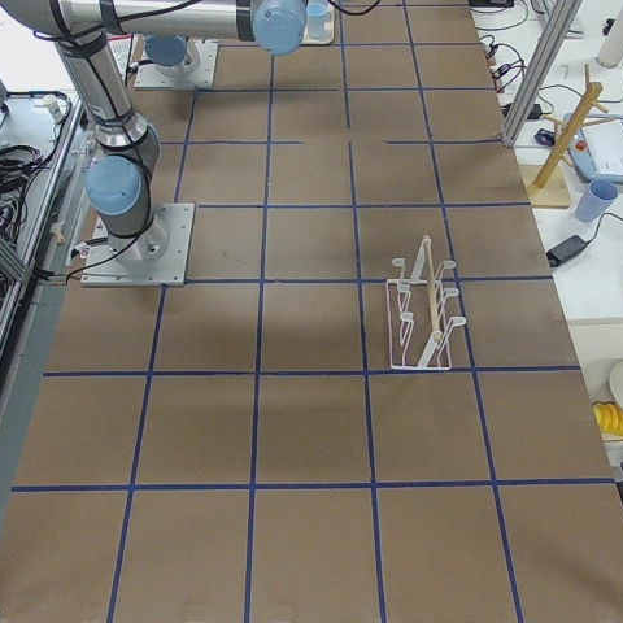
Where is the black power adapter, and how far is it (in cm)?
(575, 244), 130.3 cm
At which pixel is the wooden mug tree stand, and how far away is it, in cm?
(547, 183), 140.7 cm
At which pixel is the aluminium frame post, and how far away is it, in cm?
(560, 26), 110.0 cm
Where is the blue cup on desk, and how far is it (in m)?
(600, 194), 1.310 m
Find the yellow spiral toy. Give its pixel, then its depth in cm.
(610, 419), 104.2 cm
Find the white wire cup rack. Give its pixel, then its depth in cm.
(421, 325), 111.5 cm
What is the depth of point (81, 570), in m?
0.875
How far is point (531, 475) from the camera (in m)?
0.951
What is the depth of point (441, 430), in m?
0.998
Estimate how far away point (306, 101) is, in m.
1.510
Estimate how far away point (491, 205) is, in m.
1.297
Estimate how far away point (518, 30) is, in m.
1.833
